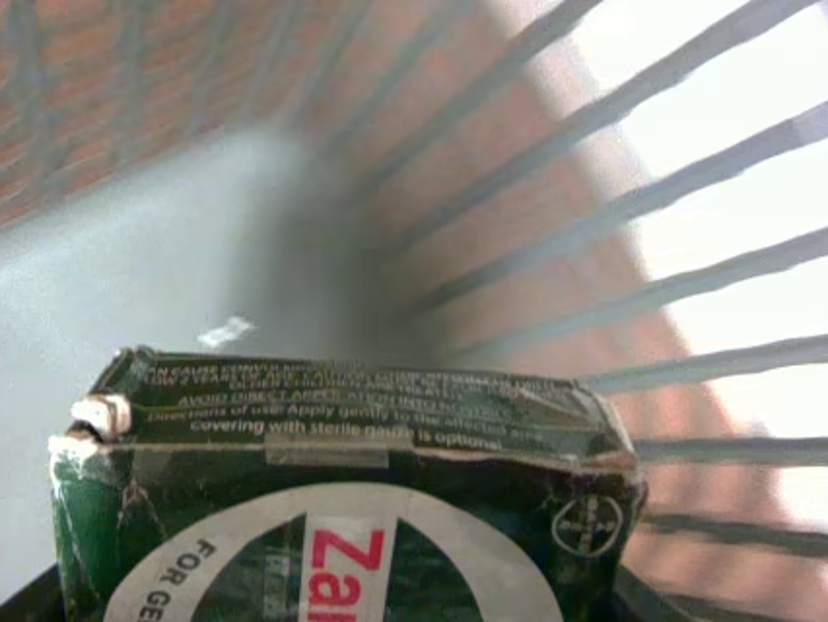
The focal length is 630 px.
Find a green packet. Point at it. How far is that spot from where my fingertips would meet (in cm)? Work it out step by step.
Where the fingertips would meet: at (315, 574), depth ≈ 9.5 cm
Green packet: at (345, 523), depth ≈ 6.4 cm
Ahead = object depth - fingertip depth = 6.4 - 9.5 = -3.1 cm
Right of the fingertips ≈ 0.3 cm
Down from the fingertips ≈ -1.6 cm
Total distance = sqrt(ahead^2 + right^2 + down^2) = sqrt((-3.1)^2 + 0.3^2 + (-1.6)^2) = 3.5 cm
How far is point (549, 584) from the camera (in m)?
0.068
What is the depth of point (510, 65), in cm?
24.2
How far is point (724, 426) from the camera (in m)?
0.238
